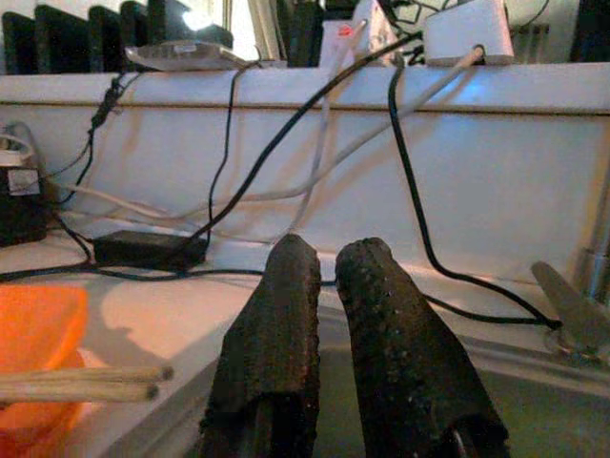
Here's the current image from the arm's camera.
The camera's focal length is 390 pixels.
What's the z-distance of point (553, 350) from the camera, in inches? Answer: About 12.5 in
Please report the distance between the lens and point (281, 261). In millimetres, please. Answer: About 87 mm
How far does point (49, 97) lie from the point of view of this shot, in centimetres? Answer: About 53.1 cm
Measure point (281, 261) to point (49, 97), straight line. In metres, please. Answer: About 0.599 m
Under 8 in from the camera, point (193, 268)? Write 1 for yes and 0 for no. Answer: 0
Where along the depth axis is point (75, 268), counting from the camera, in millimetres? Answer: About 429 mm
